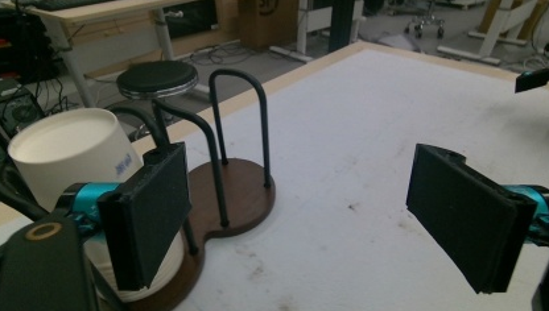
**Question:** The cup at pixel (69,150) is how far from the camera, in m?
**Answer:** 0.145 m.

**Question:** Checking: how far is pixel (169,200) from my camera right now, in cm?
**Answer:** 8.6 cm.

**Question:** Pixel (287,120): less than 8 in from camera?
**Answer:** No.

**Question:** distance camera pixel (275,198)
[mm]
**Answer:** 297 mm.

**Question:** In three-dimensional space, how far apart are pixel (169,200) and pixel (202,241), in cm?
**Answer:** 18.0 cm.

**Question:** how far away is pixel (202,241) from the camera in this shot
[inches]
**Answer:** 9.9 in.

